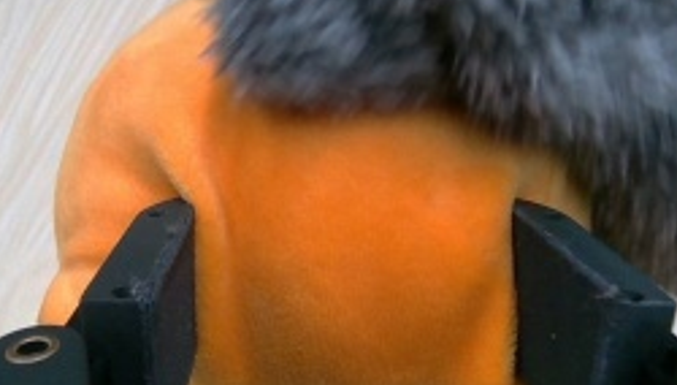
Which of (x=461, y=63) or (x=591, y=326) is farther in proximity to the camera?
(x=461, y=63)

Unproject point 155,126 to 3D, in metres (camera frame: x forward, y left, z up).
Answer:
(0.097, 0.031, 0.011)

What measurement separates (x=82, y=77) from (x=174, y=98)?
224 millimetres

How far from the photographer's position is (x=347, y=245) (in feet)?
0.323

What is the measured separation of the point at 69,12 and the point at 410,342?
32.1cm

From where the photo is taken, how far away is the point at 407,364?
0.332 ft

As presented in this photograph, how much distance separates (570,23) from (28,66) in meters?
0.299

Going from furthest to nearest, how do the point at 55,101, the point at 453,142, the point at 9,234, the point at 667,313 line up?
the point at 55,101 > the point at 9,234 > the point at 453,142 > the point at 667,313

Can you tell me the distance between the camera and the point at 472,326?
0.087 metres

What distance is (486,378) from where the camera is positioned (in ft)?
0.285

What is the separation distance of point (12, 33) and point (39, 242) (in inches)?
6.52

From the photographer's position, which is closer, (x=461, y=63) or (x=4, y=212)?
(x=461, y=63)

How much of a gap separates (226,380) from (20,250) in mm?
170

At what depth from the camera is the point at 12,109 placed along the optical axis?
0.285 metres

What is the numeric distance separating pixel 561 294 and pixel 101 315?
0.189ft

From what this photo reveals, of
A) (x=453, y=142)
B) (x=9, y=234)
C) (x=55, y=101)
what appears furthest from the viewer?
(x=55, y=101)

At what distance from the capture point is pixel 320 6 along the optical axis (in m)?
0.092

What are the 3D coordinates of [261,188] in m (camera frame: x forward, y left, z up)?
(0.095, 0.013, 0.001)

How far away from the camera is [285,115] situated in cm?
10.4

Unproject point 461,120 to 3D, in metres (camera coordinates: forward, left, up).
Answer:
(0.090, -0.018, 0.011)

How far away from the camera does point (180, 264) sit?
0.084 metres

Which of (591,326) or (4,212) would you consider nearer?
(591,326)

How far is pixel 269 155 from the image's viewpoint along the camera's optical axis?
4.06 inches
